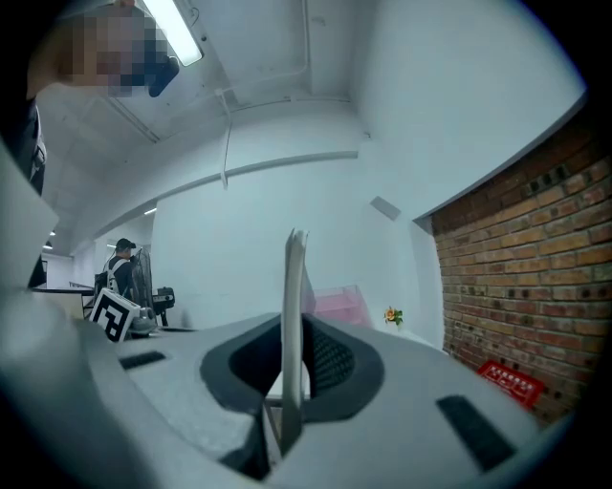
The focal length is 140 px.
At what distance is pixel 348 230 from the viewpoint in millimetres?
1018

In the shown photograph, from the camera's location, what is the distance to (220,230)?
43.86 inches

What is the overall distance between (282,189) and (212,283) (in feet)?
3.121

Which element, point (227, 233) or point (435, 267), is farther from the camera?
point (227, 233)

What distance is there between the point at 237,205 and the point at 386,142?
129.1 centimetres

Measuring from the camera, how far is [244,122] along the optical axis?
124.7 cm

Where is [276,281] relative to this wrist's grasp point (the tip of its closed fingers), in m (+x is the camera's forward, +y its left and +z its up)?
(0.896, 0.168, -0.209)

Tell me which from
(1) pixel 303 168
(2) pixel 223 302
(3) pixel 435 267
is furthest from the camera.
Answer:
(1) pixel 303 168

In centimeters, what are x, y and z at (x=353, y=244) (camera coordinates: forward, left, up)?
(99.7, -37.1, 0.4)

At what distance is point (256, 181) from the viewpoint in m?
1.159

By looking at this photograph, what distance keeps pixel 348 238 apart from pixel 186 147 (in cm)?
210.3

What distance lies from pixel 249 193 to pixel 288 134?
2.230ft

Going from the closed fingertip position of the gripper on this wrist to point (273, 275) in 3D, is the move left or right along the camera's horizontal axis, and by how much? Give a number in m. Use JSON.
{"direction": "left", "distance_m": 0.190}

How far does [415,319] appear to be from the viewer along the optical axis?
739 millimetres

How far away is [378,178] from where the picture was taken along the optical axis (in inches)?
36.08

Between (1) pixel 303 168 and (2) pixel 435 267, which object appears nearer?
(2) pixel 435 267

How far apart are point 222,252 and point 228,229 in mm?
193

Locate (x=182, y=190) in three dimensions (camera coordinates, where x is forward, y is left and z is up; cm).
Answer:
(124.1, 128.2, 58.3)

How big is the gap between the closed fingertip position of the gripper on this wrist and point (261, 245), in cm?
99.7

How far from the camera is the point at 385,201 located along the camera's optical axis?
894mm

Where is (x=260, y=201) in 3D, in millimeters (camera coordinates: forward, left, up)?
(1124, 332, 355)

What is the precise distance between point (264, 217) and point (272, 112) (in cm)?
124.8

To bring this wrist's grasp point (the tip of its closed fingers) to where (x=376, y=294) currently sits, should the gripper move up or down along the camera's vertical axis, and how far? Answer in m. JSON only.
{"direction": "down", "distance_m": 0.297}

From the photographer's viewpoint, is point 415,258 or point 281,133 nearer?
point 415,258

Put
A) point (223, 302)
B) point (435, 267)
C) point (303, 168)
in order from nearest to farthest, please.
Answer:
point (435, 267)
point (223, 302)
point (303, 168)

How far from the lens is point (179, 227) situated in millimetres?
1170

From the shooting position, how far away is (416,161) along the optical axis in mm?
649
